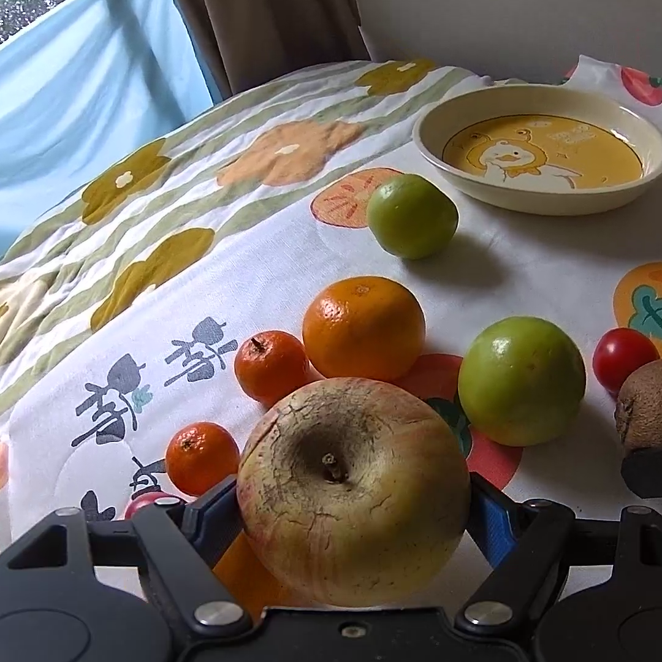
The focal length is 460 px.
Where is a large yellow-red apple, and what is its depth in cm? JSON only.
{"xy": [353, 490], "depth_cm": 11.5}
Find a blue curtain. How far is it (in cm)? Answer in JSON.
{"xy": [25, 107], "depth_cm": 95.7}
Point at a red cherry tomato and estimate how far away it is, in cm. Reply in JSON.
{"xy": [624, 358], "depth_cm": 17.8}
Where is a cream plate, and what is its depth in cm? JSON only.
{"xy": [543, 199], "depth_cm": 24.4}
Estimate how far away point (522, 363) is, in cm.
16.3
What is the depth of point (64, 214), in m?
0.956
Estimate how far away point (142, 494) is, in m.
0.223
